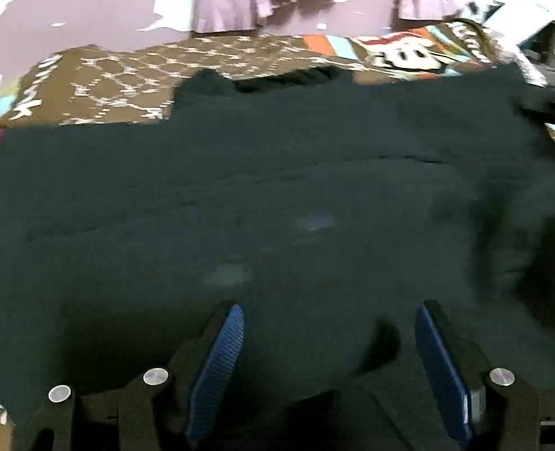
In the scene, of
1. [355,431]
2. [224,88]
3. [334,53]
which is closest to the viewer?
[355,431]

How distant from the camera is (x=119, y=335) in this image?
127 mm

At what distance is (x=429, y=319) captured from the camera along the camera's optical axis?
10.0 centimetres

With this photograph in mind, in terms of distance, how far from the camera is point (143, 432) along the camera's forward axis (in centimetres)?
6.0

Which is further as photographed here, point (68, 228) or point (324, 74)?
point (324, 74)

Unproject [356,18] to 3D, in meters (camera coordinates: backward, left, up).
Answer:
(-1.089, -0.269, 0.764)

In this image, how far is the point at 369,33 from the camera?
1141 millimetres

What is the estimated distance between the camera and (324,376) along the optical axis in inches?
5.36

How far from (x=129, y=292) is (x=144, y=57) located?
858 mm

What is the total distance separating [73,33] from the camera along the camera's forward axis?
0.830 m

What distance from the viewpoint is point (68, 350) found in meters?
0.121

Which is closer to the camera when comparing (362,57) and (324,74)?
(324,74)

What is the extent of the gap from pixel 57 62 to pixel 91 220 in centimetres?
79.1

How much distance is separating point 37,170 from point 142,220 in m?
0.089

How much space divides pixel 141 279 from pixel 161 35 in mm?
1062

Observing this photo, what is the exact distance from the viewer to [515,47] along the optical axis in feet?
3.115

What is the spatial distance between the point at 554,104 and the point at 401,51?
93.6 cm

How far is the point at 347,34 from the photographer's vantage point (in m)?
1.125

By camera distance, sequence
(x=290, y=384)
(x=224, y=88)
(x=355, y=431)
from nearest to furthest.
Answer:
(x=290, y=384)
(x=355, y=431)
(x=224, y=88)

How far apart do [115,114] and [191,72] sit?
356mm

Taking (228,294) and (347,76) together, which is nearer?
(228,294)

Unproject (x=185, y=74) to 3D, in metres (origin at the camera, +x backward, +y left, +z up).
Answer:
(-0.746, 0.226, 0.352)

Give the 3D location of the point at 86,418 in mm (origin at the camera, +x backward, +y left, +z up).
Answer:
(-67, 49, -47)
